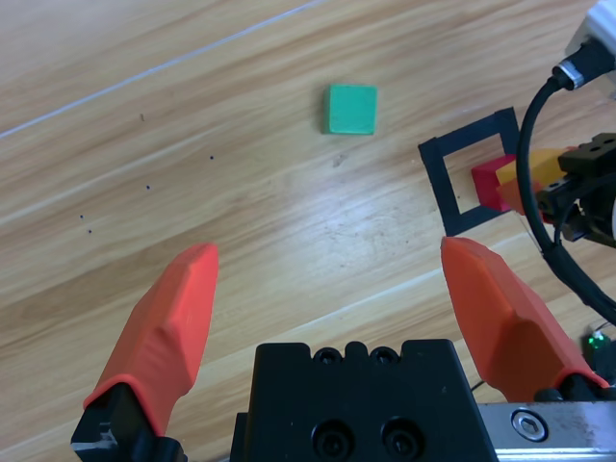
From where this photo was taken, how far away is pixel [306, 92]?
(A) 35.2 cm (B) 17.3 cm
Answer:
A
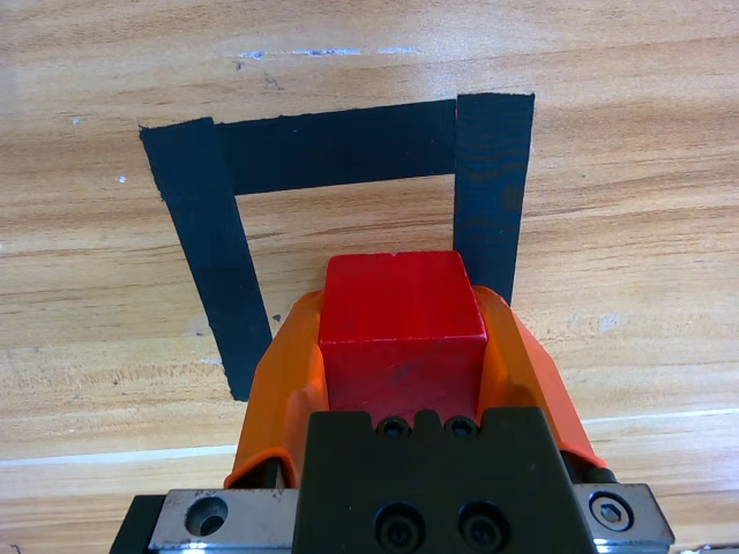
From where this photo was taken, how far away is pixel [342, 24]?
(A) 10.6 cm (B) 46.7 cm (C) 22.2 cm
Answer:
A
